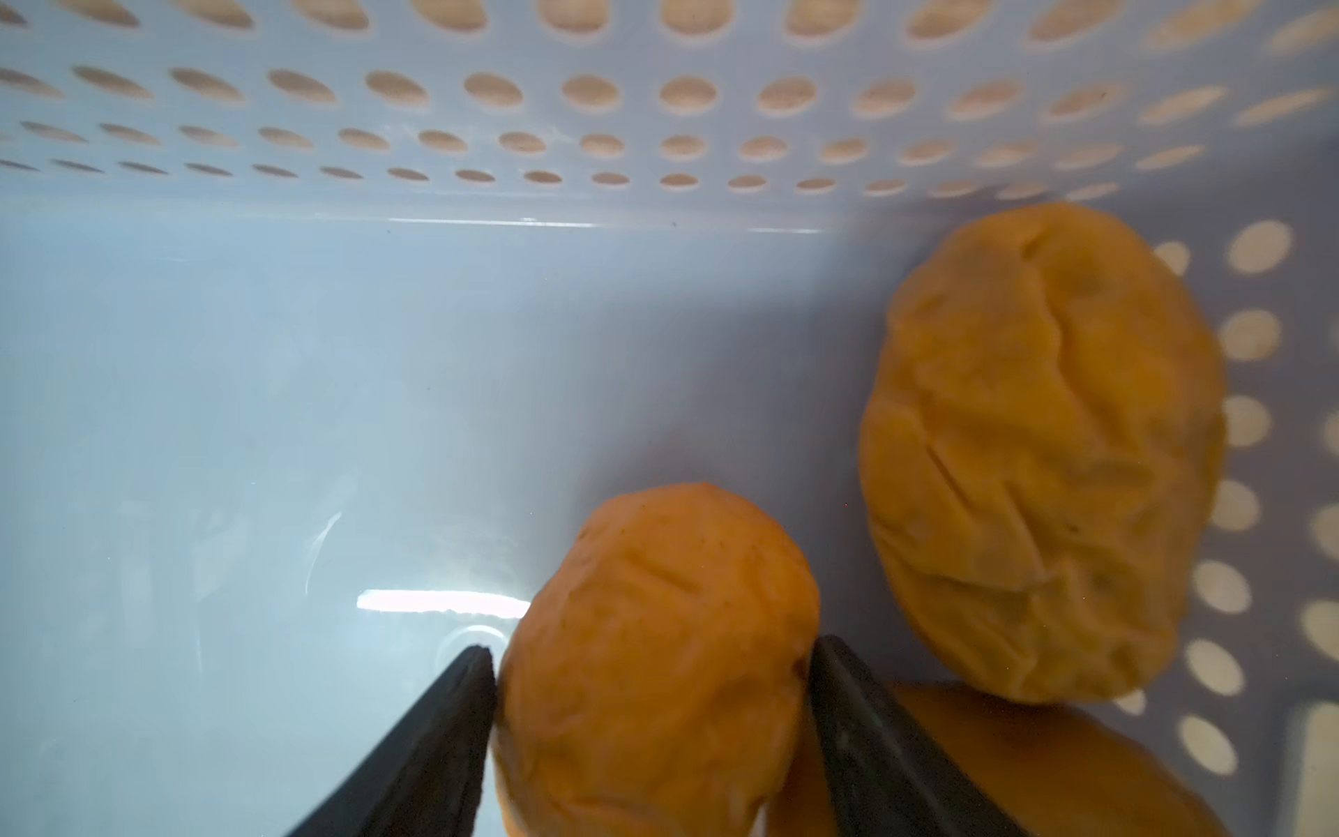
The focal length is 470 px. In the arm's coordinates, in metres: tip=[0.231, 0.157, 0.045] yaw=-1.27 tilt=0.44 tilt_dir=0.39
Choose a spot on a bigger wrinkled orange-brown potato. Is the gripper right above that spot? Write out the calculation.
Bigger wrinkled orange-brown potato: pixel (1035, 449)
Where the gripper would land: (656, 670)
Offset right in the image ≈ 0.062 m
Offset up in the image ≈ 0.045 m
Image right, in the arm's axes = (cos(yaw), sin(yaw)) = (cos(-1.27), sin(-1.27)) = (0.296, -0.955)
Image up, in the arm's axes = (-sin(yaw), cos(yaw)) = (0.955, 0.296)
Move = offset right × image right + offset up × image up = 0.062 × (0.296, -0.955) + 0.045 × (0.955, 0.296) = (0.061, -0.046) m
Goal = tip + move = (0.231, 0.157) + (0.061, -0.046) = (0.292, 0.111) m
Length of the move = √(0.061² + (-0.046)²) = 0.076 m
Lined up (within 0.02 m)? 0.076 ≥ 0.02, so no
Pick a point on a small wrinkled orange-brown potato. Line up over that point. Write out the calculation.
Small wrinkled orange-brown potato: pixel (652, 652)
Where the gripper would land: (656, 670)
Offset right in the image ≈ 0.000 m
Offset up in the image ≈ 0.015 m
Image right, in the arm's axes = (cos(yaw), sin(yaw)) = (cos(-1.27), sin(-1.27)) = (0.296, -0.955)
Image up, in the arm's axes = (-sin(yaw), cos(yaw)) = (0.955, 0.296)
Move = offset right × image right + offset up × image up = 0.000 × (0.296, -0.955) + 0.015 × (0.955, 0.296) = (0.014, 0.004) m
Goal = tip + move = (0.231, 0.157) + (0.014, 0.004) = (0.245, 0.161) m
Length of the move = √(0.014² + 0.004²) = 0.015 m
Lined up to begin with (within 0.02 m)? 0.015 < 0.02, so yes
